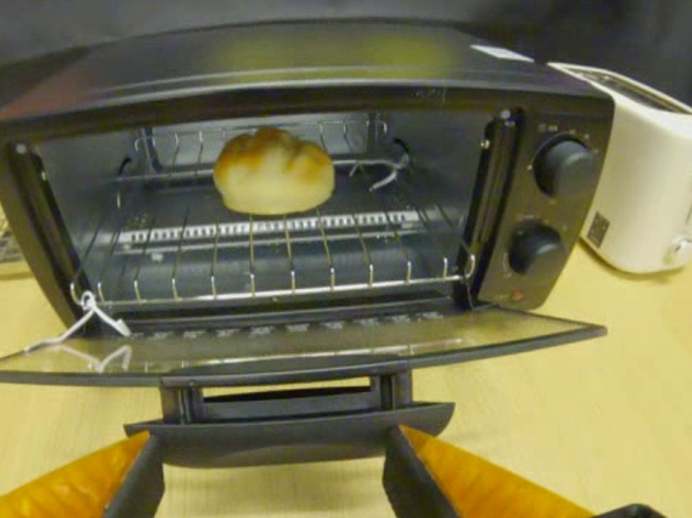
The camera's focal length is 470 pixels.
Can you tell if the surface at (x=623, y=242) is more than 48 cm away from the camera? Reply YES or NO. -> NO
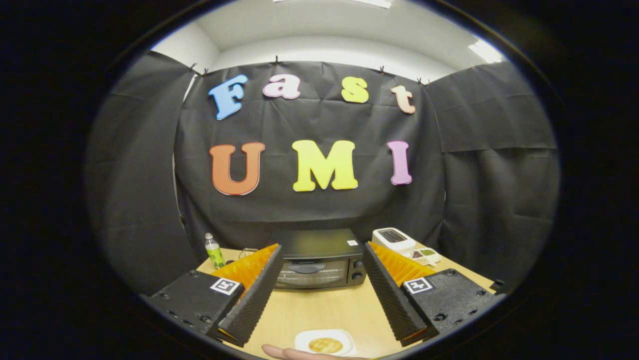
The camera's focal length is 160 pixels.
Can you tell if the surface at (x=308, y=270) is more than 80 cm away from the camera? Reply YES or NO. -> NO
